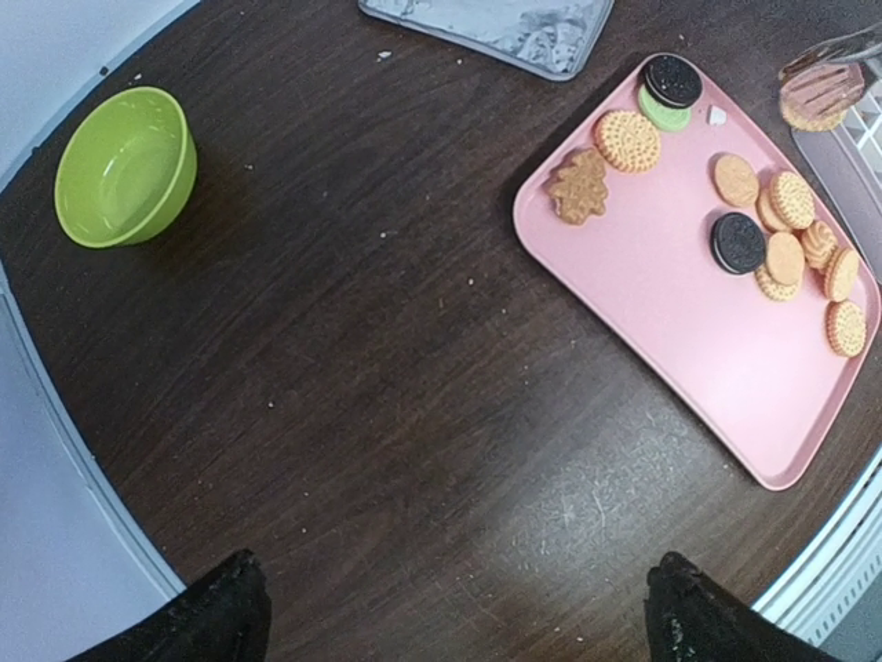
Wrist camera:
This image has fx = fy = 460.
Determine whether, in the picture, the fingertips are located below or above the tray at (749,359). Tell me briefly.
The fingertips appear below the tray at (749,359) in the picture.
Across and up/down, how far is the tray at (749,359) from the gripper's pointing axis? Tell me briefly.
You'd move 8.5 inches right and 1.7 inches down.
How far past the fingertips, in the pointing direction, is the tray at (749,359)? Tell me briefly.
8.0 inches.
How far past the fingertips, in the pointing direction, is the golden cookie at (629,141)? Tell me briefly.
10.1 inches.
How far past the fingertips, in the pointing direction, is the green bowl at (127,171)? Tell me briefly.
9.1 inches.
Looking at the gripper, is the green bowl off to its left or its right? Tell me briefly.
left
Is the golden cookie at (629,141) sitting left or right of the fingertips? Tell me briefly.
I'm going with right.
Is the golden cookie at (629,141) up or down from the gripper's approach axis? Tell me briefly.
It's up in the gripper's frame.
